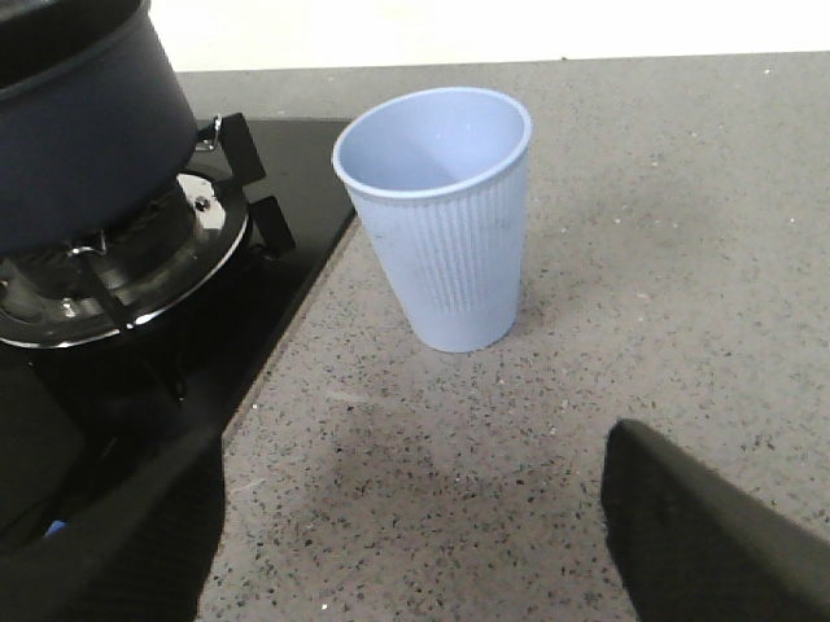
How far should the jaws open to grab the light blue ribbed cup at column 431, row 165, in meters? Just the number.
0.072
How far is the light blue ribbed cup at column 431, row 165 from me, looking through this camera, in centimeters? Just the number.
29.9
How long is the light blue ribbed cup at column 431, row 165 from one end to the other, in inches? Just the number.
4.6
